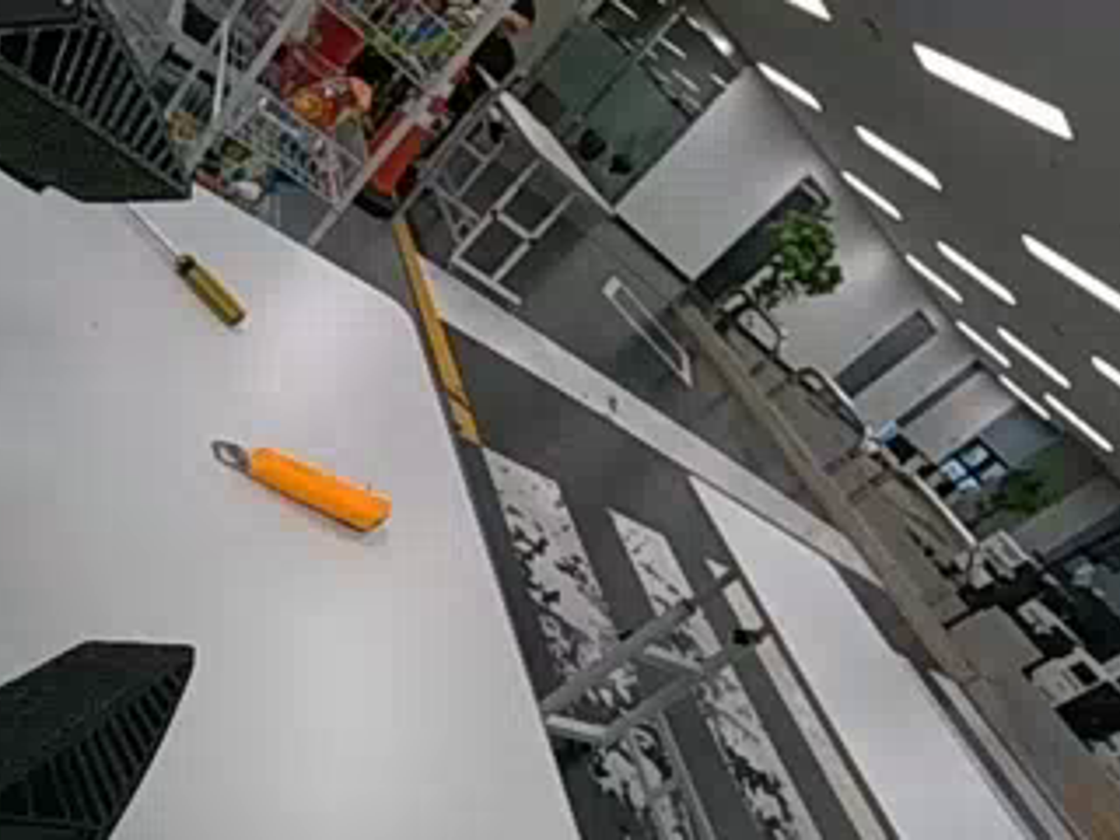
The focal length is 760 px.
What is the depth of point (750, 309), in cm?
796.5
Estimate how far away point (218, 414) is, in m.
0.60
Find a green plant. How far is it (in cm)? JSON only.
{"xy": [803, 274], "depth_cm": 763.8}
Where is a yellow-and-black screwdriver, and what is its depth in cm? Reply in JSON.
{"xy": [190, 271], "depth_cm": 68.9}
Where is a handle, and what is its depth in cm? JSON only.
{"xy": [334, 498], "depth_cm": 59.4}
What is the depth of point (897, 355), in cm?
813.4
